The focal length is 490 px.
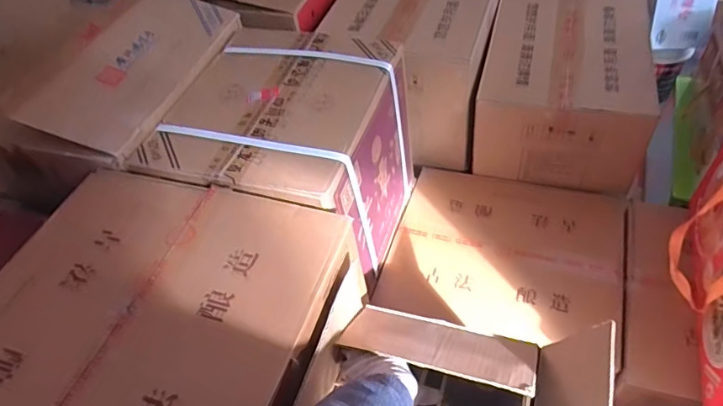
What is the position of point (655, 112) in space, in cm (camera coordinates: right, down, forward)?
(50.1, -15.5, 80.4)

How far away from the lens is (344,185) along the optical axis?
2.175ft

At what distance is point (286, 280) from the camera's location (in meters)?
0.536

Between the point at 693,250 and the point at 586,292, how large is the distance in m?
0.207

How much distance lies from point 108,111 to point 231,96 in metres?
0.171

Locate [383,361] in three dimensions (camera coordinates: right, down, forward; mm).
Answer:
(25, 171, 524)

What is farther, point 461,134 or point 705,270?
point 461,134

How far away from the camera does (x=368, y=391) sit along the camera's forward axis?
43.0cm

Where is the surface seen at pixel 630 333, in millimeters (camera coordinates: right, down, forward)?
(436, 212, 756)

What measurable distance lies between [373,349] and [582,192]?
2.127 feet

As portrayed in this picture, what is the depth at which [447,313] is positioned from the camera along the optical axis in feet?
2.664

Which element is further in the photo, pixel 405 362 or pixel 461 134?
pixel 461 134

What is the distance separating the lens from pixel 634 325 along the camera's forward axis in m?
0.764

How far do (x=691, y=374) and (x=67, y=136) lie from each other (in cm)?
98.1

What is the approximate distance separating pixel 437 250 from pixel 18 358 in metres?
0.626

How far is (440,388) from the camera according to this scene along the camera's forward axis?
566mm

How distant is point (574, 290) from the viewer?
808 millimetres

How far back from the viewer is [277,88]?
77.1cm

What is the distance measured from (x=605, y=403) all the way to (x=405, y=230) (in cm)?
54.7

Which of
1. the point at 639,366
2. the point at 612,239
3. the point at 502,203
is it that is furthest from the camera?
the point at 502,203

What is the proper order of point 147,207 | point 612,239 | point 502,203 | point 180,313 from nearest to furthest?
point 180,313 → point 147,207 → point 612,239 → point 502,203

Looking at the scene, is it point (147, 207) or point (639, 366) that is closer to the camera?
point (147, 207)

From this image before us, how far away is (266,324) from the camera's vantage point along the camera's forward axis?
0.502 m
